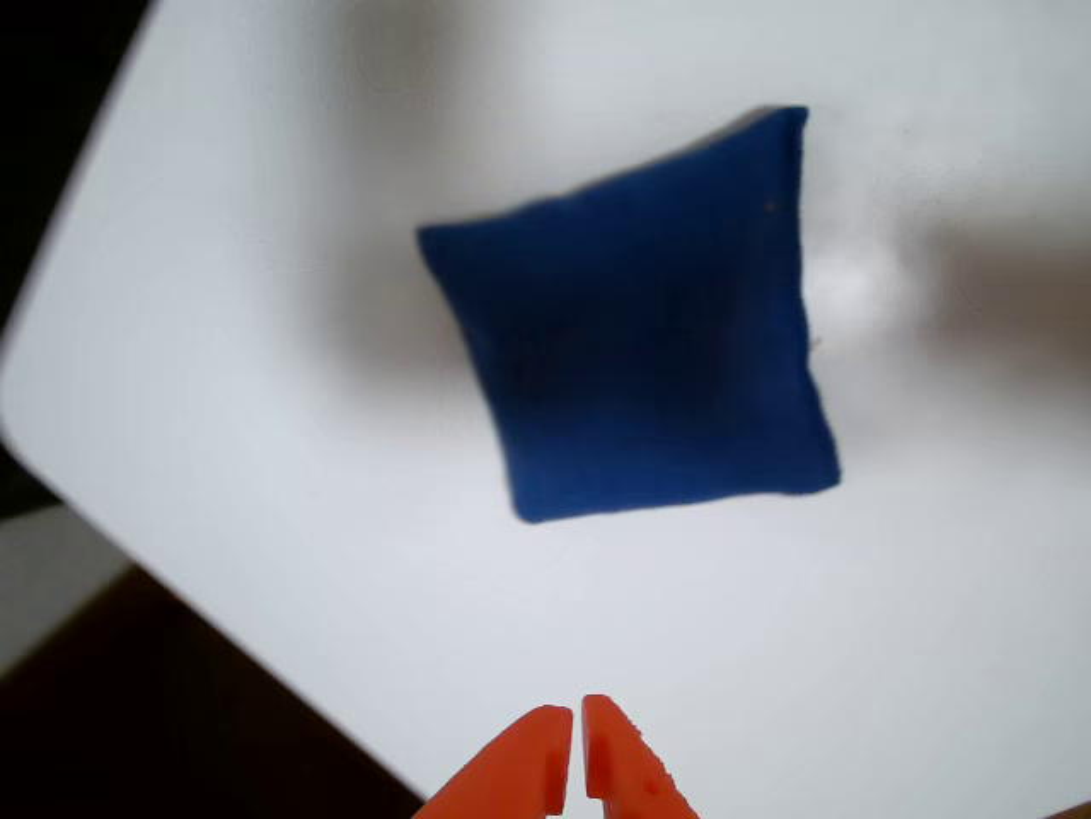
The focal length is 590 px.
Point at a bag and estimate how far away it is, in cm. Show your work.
Location: (641, 333)
Opposite edges: (612, 177), (720, 499)
Apparent span = sqrt((720 - 612)**2 + (499 - 177)**2) = 340 px
Actual span ~ 11.9 cm
Distance from the camera = focal length * actual span / apparent span = 590 * 11.9 / 340 = 20.6 cm
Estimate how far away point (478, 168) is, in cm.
18.9
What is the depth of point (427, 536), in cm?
25.0
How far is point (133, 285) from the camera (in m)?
0.231
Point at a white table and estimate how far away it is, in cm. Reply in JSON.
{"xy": [955, 647], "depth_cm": 22.7}
